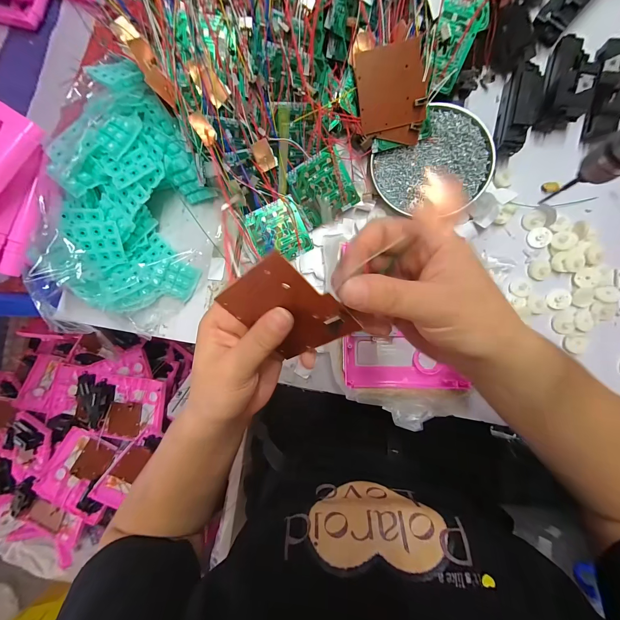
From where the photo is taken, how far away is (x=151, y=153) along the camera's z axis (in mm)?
323

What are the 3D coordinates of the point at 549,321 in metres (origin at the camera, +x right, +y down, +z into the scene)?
(0.280, 0.013, 0.325)

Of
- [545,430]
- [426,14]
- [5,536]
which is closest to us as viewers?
[545,430]

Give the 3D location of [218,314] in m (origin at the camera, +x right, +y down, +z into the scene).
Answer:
(-0.065, 0.003, 0.197)

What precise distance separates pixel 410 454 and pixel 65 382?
770mm

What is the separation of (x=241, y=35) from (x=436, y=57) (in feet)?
0.687

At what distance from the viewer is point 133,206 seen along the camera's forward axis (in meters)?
0.334

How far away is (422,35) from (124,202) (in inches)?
14.90

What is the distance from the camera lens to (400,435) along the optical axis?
40.9 cm

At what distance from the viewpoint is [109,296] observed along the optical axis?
32.8cm

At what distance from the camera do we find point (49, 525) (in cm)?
61.9

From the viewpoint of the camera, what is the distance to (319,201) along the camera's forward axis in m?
0.345

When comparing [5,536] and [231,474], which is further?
[5,536]

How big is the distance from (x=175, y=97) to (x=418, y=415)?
0.424 meters

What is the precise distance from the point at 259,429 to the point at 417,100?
1.667ft

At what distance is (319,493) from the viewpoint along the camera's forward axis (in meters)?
0.253

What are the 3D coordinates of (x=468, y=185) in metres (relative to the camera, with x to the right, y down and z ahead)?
(0.188, -0.147, 0.328)

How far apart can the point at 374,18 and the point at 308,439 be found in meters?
0.530

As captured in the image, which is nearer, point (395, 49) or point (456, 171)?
point (395, 49)

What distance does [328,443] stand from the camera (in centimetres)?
43.4

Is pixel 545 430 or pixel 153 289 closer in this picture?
pixel 545 430

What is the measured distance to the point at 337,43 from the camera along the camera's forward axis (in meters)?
0.306

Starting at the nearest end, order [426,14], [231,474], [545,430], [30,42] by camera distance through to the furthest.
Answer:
[545,430] → [426,14] → [30,42] → [231,474]
